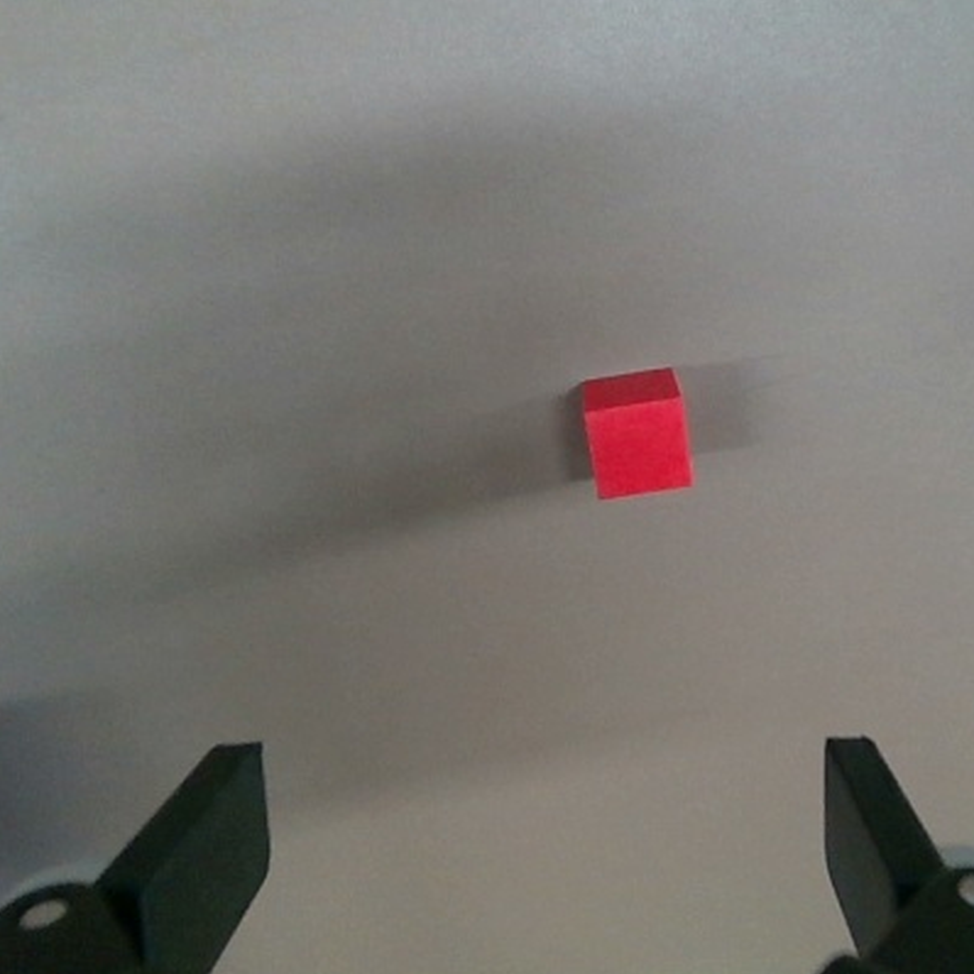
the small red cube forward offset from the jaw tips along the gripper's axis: 176 millimetres
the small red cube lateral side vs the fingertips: Right
